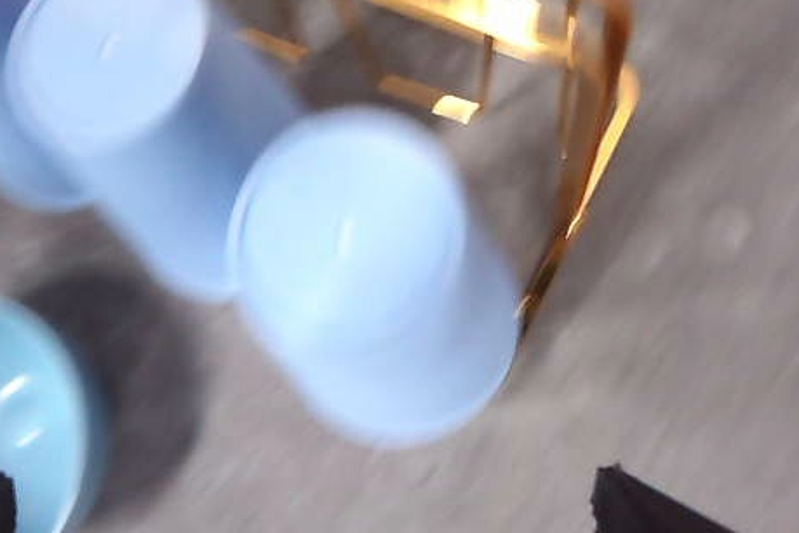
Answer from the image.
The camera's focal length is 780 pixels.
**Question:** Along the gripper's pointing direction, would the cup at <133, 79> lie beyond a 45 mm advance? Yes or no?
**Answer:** yes

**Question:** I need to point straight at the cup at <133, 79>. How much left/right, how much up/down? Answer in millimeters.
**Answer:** 45 mm to the left; 54 mm up

